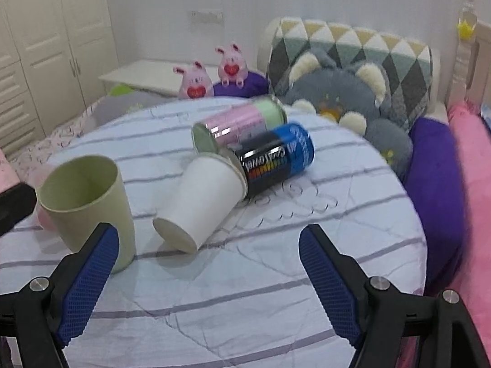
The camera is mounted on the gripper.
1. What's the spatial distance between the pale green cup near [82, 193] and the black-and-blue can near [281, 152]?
About 22.0 centimeters, straight-line.
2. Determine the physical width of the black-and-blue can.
Roughly 6.1 centimeters.
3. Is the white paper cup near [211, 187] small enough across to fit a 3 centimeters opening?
no
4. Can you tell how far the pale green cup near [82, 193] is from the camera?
It's 25.8 centimeters away.
